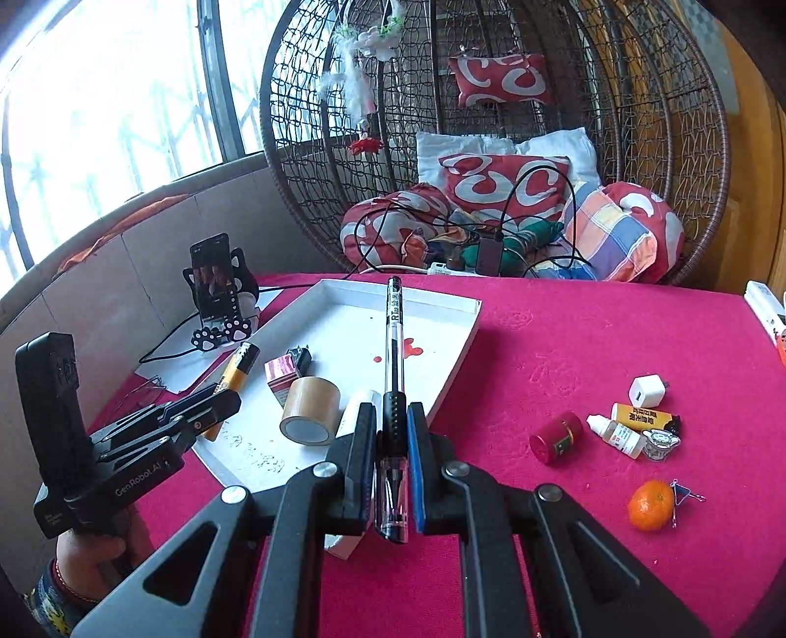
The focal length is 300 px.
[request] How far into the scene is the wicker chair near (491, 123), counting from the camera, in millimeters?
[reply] About 803 mm.
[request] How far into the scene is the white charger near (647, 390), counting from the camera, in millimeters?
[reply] About 200 mm.
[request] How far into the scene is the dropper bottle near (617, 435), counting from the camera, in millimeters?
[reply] About 189 mm.
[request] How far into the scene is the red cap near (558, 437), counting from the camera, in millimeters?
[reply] About 199 mm.
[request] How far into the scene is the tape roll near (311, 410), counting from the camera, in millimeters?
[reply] About 245 mm.
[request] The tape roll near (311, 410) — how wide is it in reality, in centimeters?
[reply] 5.3 cm
